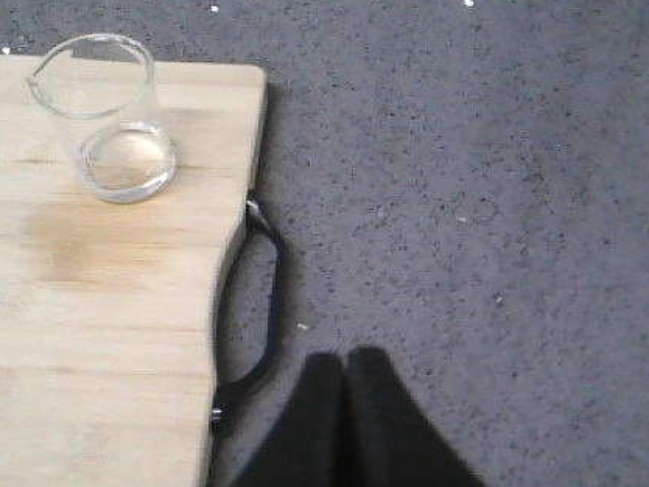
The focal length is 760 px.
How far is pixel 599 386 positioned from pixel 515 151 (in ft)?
0.42

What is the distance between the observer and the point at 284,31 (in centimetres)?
44.1

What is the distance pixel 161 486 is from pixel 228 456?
32 millimetres

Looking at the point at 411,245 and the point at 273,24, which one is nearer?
the point at 411,245

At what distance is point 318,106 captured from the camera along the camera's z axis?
40.7 centimetres

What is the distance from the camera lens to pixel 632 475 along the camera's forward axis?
29.3 centimetres

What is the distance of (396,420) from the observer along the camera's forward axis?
91mm

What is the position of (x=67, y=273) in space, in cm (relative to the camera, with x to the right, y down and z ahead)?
(-10.8, 1.2, 32.7)

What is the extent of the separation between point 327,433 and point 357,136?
31.4 centimetres

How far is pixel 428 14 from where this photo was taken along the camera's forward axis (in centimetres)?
44.9

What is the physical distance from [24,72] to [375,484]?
0.37m

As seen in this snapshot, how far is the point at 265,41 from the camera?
437 mm

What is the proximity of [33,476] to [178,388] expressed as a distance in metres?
0.06

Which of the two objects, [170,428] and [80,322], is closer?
[170,428]

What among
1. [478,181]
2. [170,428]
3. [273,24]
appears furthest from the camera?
[273,24]

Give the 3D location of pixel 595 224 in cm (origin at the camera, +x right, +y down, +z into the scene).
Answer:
(12.9, -0.9, 35.9)

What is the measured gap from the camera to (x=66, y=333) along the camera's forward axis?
0.31 metres

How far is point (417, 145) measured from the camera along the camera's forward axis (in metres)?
0.39

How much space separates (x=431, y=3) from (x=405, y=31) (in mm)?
31

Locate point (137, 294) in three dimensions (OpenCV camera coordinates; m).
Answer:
(-0.077, 0.021, 0.320)

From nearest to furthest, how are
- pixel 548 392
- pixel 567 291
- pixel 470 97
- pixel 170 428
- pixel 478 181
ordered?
pixel 170 428 → pixel 548 392 → pixel 567 291 → pixel 478 181 → pixel 470 97

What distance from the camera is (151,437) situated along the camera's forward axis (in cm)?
28.6

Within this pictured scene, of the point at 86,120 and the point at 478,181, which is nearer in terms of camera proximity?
the point at 86,120
